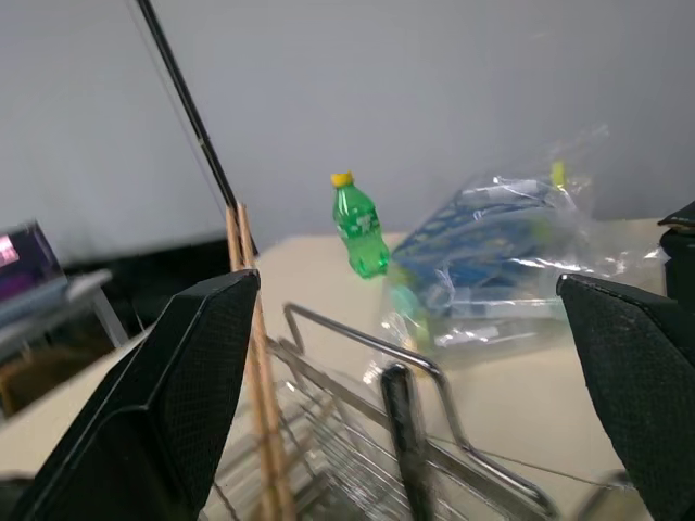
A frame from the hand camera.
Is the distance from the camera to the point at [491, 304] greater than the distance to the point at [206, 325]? Yes.
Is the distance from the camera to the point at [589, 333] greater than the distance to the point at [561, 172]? No.
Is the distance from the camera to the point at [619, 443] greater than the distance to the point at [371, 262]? No.
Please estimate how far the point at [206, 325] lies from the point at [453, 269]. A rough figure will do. 38 cm.
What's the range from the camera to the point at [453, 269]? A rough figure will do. 43 cm.
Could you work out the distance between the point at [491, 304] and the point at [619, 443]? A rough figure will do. 34 cm.
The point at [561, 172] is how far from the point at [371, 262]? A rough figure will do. 27 cm.
